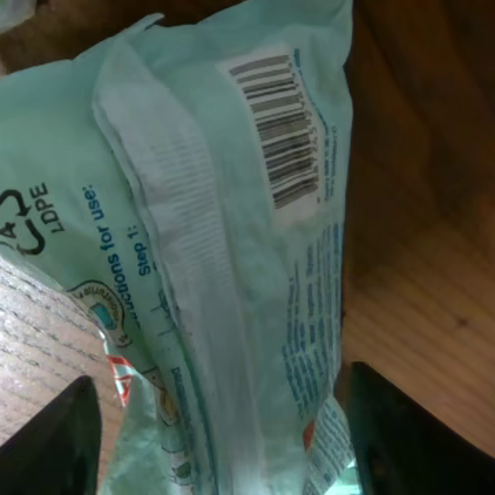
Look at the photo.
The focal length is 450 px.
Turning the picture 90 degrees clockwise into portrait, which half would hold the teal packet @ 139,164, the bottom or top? top
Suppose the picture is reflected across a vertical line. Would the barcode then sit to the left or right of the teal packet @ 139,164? left
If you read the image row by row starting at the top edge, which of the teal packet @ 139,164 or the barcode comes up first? the barcode
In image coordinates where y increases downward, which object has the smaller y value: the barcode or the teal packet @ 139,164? the barcode
